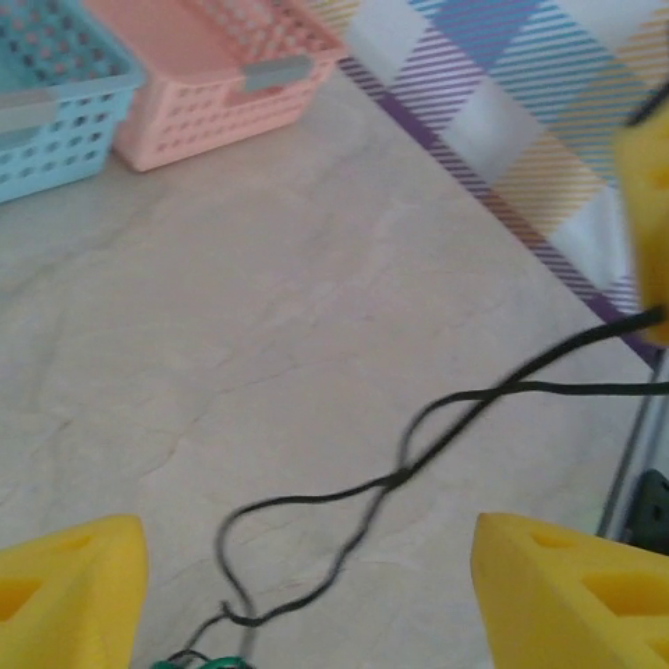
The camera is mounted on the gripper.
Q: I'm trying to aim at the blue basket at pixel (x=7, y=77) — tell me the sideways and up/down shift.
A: left 0.204 m; up 0.069 m
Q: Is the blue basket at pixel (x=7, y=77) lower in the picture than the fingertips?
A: no
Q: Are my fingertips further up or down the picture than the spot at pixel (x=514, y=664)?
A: up
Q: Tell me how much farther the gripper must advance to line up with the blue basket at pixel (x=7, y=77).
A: about 0.346 m
